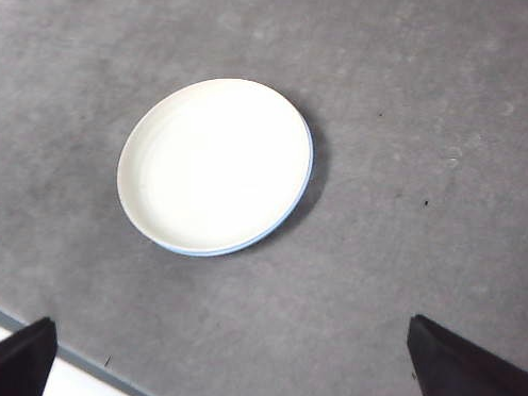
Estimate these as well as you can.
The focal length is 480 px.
how far from the white plate at (215, 167) are the gripper tips right now
A rough figure will do. Tell me briefly. Answer: About 39 cm straight-line.
